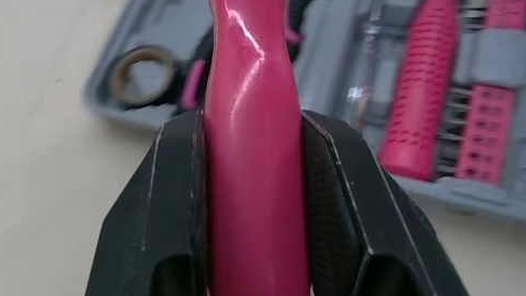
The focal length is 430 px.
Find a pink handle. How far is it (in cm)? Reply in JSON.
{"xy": [406, 156], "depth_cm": 17.7}
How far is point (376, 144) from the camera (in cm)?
19.5
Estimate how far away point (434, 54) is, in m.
0.196
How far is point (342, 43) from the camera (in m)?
0.215
